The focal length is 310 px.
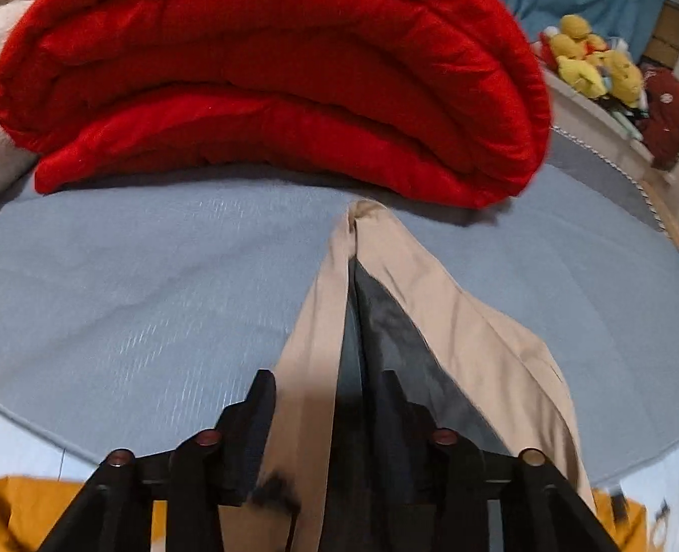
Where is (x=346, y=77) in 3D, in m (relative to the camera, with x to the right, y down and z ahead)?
(0.008, -0.179, 0.238)

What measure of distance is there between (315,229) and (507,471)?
23.5 cm

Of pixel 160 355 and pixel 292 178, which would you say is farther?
pixel 292 178

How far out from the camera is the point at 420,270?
8.81 inches

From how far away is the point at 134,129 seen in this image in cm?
22.5

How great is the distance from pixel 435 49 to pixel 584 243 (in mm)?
342

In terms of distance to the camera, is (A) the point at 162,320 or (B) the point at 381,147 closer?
(A) the point at 162,320

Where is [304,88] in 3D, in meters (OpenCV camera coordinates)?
(-0.031, -0.174, 0.250)

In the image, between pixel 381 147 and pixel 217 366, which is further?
pixel 381 147

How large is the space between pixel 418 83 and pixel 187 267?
0.828 feet

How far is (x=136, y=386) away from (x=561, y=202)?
575 millimetres

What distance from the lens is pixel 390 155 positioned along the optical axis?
0.27m

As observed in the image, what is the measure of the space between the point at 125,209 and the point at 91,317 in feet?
0.39

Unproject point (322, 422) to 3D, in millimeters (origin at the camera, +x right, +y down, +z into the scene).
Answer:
(-7, 69, 135)

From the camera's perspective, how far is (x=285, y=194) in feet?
0.94

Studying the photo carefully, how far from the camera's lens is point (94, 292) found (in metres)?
0.20

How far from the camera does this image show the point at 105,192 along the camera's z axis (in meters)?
0.26

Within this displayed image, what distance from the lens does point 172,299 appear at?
0.21 metres

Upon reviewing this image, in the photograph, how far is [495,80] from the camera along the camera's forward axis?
20.8 centimetres

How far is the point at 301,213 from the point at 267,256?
0.06m

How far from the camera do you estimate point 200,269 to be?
0.23m
